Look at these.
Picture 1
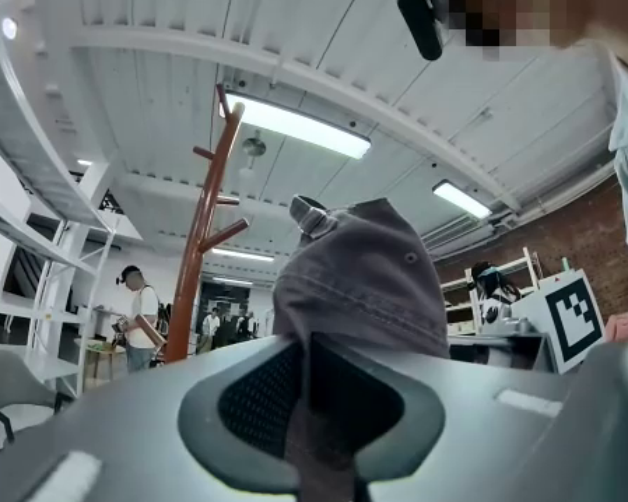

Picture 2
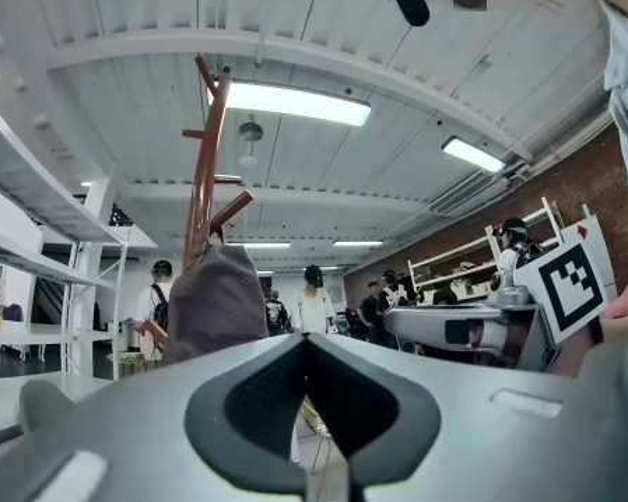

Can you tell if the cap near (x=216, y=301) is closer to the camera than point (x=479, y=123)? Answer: yep
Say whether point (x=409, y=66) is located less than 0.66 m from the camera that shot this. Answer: nope
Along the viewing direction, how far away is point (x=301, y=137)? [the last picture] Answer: 2.08 m
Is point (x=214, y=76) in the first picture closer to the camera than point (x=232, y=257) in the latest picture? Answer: nope
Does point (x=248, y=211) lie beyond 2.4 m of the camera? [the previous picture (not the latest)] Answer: yep
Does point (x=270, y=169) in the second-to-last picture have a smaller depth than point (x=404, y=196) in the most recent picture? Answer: yep
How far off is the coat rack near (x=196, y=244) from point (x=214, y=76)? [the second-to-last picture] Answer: 1.78 m
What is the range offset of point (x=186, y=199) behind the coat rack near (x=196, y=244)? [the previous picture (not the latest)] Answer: 2.25 m
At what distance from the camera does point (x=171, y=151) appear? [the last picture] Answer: 1.95 m
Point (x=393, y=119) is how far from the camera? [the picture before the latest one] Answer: 1.49 m
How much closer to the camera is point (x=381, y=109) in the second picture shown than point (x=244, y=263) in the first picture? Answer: 2.72 m
